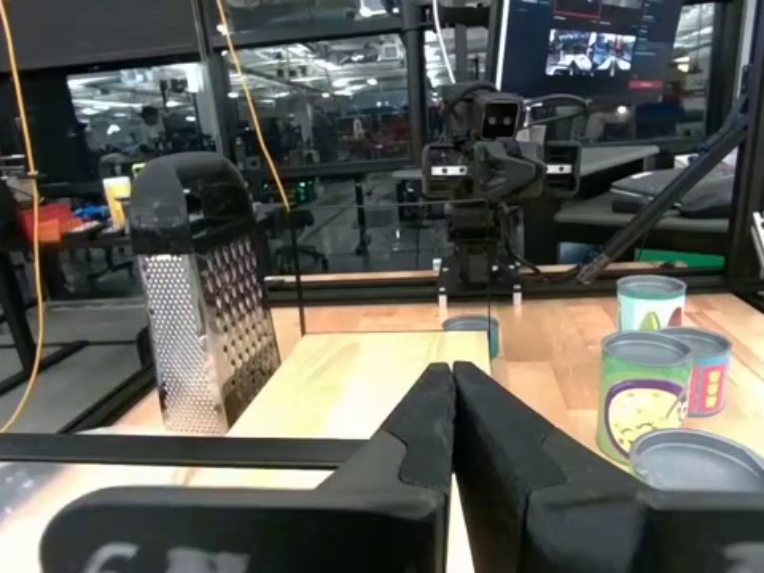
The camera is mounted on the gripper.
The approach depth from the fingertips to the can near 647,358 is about 24.5 cm.
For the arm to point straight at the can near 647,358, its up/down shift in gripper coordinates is 12.1 cm down.
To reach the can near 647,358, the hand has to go right.
